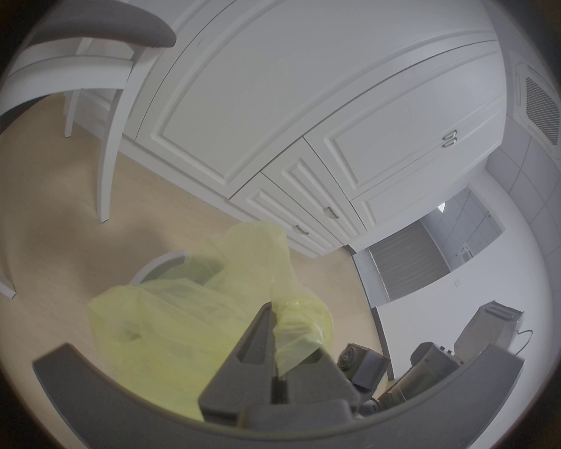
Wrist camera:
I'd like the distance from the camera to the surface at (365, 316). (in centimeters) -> approximately 152.9 cm
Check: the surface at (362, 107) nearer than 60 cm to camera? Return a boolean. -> true
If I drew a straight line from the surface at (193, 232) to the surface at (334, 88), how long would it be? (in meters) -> approximately 0.619 m
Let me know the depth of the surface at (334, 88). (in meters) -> approximately 0.322 m
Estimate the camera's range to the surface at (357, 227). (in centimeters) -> approximately 86.3 cm
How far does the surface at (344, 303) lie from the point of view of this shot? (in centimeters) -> approximately 122.0 cm
